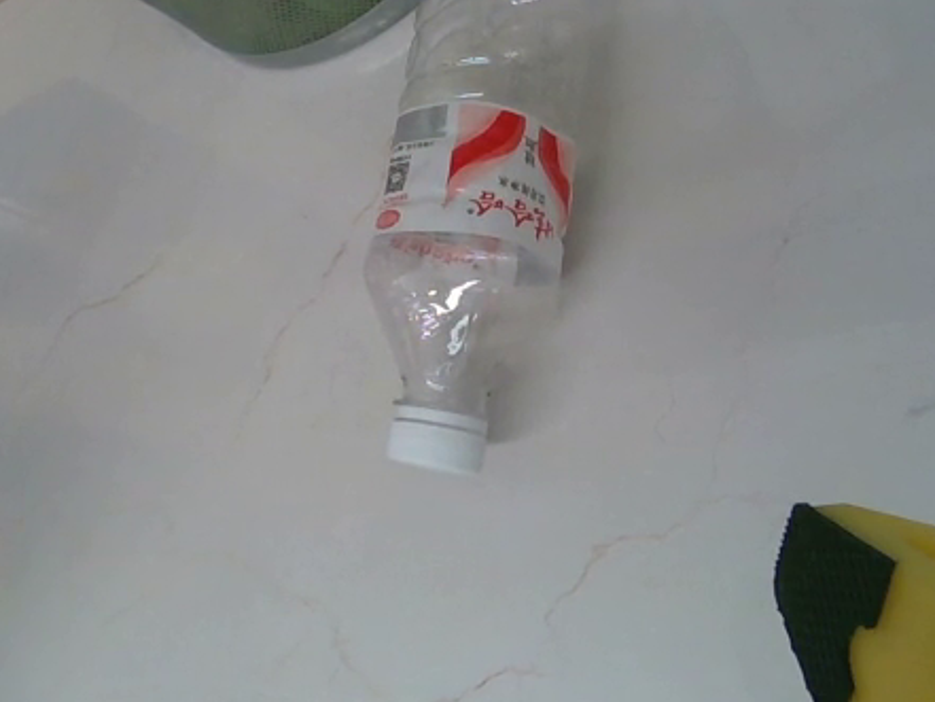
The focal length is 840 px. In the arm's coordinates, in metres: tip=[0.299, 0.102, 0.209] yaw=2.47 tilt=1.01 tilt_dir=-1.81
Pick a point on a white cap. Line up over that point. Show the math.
White cap: pixel (437, 444)
Spot straight below the gripper: (739, 583)
Error right in the picture ≈ -0.076 m
Error up in the picture ≈ 0.041 m
Picture right, in the arm's axes = (cos(yaw), sin(yaw)) = (cos(2.47), sin(2.47)) = (-0.783, 0.622)
Picture up, in the arm's axes = (-sin(yaw), cos(yaw)) = (-0.622, -0.783)
Move = error right × picture right + error up × picture up = -0.076 × (-0.783, 0.622) + 0.041 × (-0.622, -0.783) = (0.034, -0.079) m
Goal = tip + move = (0.299, 0.102) + (0.034, -0.079) = (0.333, 0.023) m
Length of the move = √(0.034² + (-0.079)²) = 0.086 m
Lined up to begin with (within 0.02 m)? 0.086 ≥ 0.02, so no
